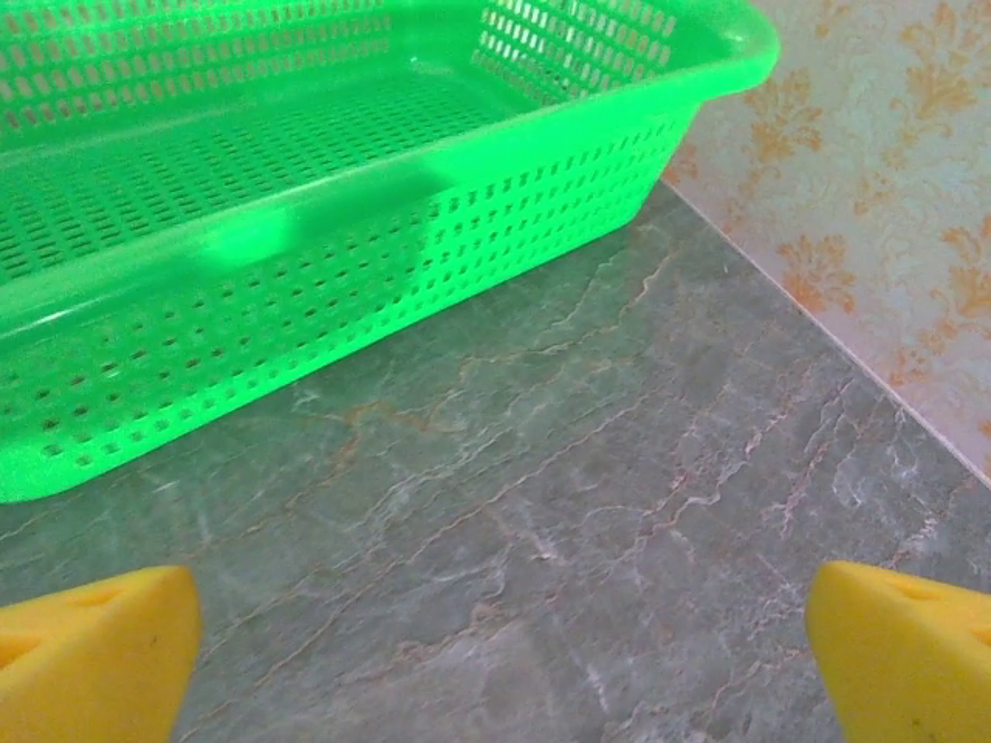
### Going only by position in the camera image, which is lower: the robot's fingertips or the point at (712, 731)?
the point at (712, 731)

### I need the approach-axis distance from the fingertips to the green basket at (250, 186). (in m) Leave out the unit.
0.231

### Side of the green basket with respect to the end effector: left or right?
left

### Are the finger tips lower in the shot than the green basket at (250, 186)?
yes

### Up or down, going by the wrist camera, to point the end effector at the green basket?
up

